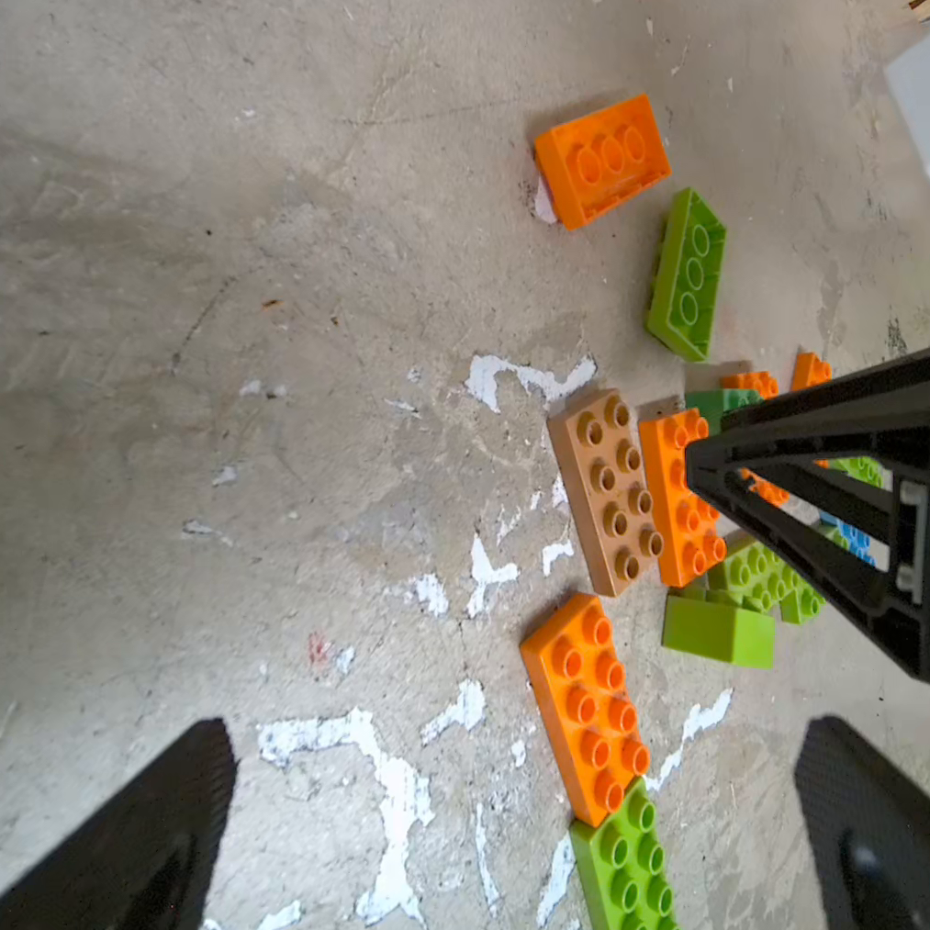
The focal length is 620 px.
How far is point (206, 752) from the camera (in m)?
0.09
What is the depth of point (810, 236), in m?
0.38
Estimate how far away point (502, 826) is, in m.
0.19
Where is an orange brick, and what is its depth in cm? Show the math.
Pixel: (590, 726)
Edge pixels: (557, 612), (620, 804)
Span in the image = √((620 - 557)² + (804 - 612)²) = 202 px
Actual span ≈ 6.6 cm
Depth = focal length × actual span / span in the image = 620 × 6.6 / 202 = 20.3 cm
